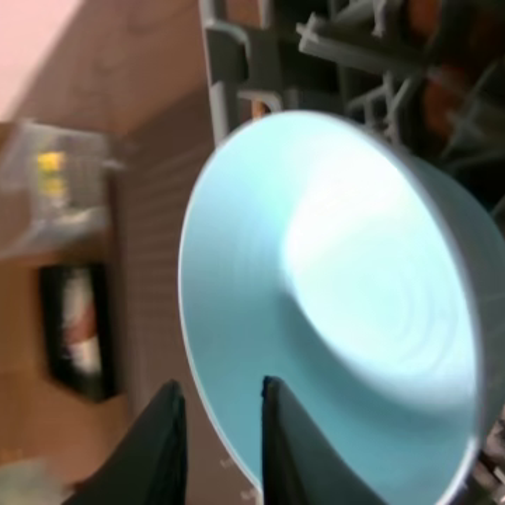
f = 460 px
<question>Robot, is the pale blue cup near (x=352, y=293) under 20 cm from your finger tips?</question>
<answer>yes</answer>
